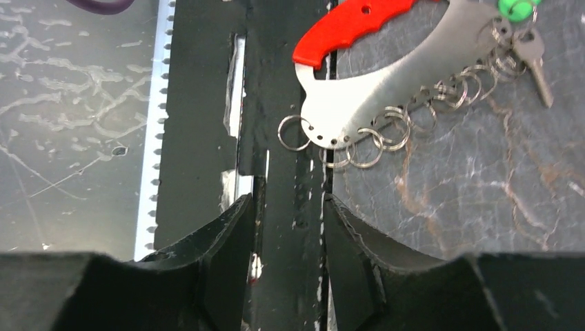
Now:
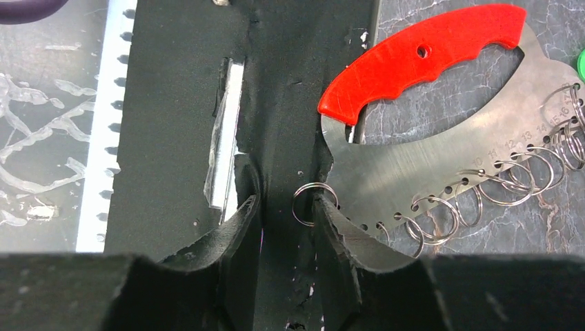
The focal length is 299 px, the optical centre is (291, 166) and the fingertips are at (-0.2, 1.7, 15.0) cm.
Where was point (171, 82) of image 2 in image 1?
[198, 55]
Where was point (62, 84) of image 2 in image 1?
[131, 67]
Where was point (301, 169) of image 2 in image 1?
[292, 103]
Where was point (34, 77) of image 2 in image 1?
[115, 65]
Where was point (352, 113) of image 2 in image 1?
[318, 59]
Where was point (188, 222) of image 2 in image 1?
[214, 147]
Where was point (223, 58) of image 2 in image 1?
[230, 33]
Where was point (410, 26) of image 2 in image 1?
out of view
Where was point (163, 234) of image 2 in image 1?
[197, 158]
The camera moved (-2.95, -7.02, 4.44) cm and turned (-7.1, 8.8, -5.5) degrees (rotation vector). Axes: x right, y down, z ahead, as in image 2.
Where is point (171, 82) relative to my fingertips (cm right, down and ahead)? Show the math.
Same point in image 1: (198, 55)
Lens distortion: small
Without the rotation = (198, 55) rotated by (7.1, -8.8, 5.5) degrees = (152, -10)
Disparity in y = -10 - 82 = -92 px
Pixels from centre = -10 - 166 = -176 px
Depth = (focal length * move down - pixels from centre * move ahead) / disparity = (299 * (-7.02) - (-176) * 4.44) / (-92) = (-2098.98 - (-781.44)) / (-92) = -1317.54 / (-92) = 14.3 cm
Right of the camera = (x - centre x) * depth / focal length = (171 - 291) * 14.3 / 299 = -5.7 cm
Down from the camera = (y - centre y) * depth / focal length = (82 - 166) * 14.3 / 299 = -4.0 cm
Offset = (right, down, depth) - fingertips = (-5.7, -4.0, 14.3) - (-0.2, 1.7, 15.0) = (-5.5, -5.7, -0.7) cm
If I closed now, would that point be between the fingertips? no
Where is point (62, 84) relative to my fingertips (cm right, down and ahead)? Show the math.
Same point in image 1: (131, 67)
Lens distortion: small
Without the rotation = (131, 67) rotated by (7.1, -8.8, 5.5) degrees = (69, -9)
Disparity in y = -9 - 84 = -93 px
Pixels from centre = -9 - 166 = -175 px
Depth = (focal length * move down - pixels from centre * move ahead) / disparity = (299 * (-7.02) - (-175) * 4.44) / (-93) = (-2098.98 - (-777)) / (-93) = -1321.98 / (-93) = 14.2 cm
Right of the camera = (x - centre x) * depth / focal length = (62 - 291) * 14.2 / 299 = -10.9 cm
Down from the camera = (y - centre y) * depth / focal length = (84 - 166) * 14.2 / 299 = -3.9 cm
Offset = (right, down, depth) - fingertips = (-10.9, -3.9, 14.2) - (-0.2, 1.7, 15.0) = (-10.7, -5.6, -0.8) cm
If I closed now, would that point be between the fingertips? no
